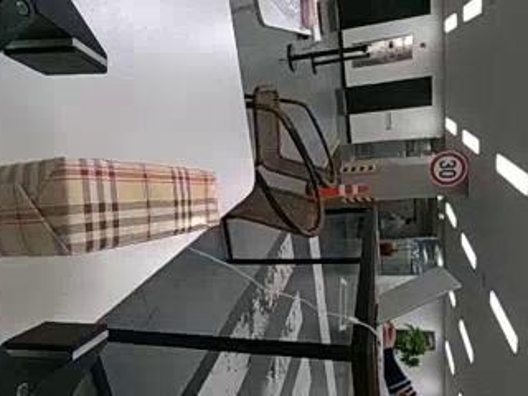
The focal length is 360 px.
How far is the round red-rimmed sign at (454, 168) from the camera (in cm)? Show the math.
True size ≈ 42.8 cm
Edges: (431, 168), (467, 168)
Size in pixels = 467 − 431 = 36 px
Distance from the camera = focal length × true size / size in pixels = 360 × 42.8 / 36 = 428.0 cm
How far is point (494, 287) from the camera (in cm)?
582.8
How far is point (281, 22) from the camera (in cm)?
118.7
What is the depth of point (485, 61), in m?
5.759
